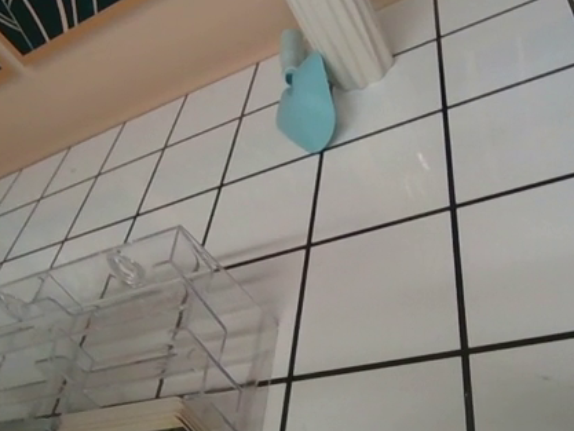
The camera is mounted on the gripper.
Q: the point at (298, 13) or the point at (29, 3) nearer to camera
Reply in plain English.
A: The nearer one is the point at (298, 13).
Q: The point at (548, 47) or the point at (128, 55): which one is nearer the camera? Reply in plain English.
A: It's the point at (548, 47).
Q: Check if the point at (255, 105) is closer to camera than the point at (381, 226).
A: no
Q: What's the distance from my viewpoint to the point at (527, 164)? Give it in inches. Roughly is fine. Reply in plain English.
A: 13 in.
